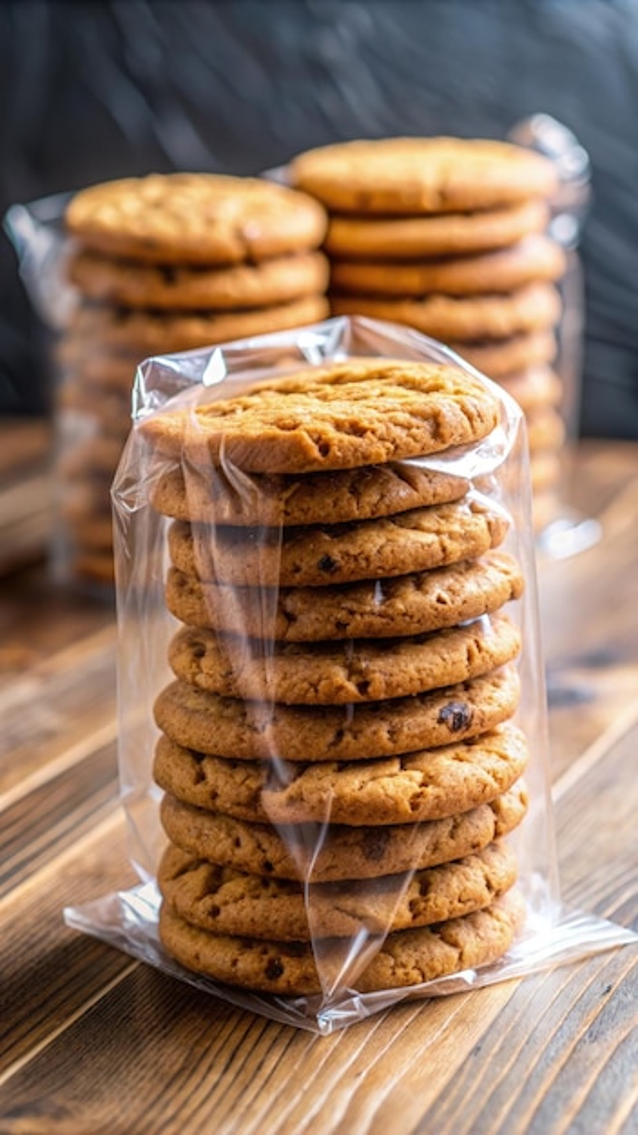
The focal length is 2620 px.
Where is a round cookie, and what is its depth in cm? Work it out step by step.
Location: (354, 782)
Opposite edges: (165, 789), (521, 775)
Span in the image = sqrt((521 - 165)^2 + (789 - 775)^2) = 356 px
Real span ≈ 6.9 cm
Depth = focal length * real span / span in the image = 2620 * 6.9 / 356 = 50.8 cm
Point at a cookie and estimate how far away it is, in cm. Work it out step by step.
Location: (338, 840)
Opposite edges: (174, 843), (522, 818)
Span in the image = sqrt((522 - 174)^2 + (843 - 818)^2) = 349 px
Real span ≈ 6.8 cm
Depth = focal length * real span / span in the image = 2620 * 6.8 / 349 = 51.0 cm
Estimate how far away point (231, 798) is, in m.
0.51
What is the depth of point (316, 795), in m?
0.50
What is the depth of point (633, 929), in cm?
55.1
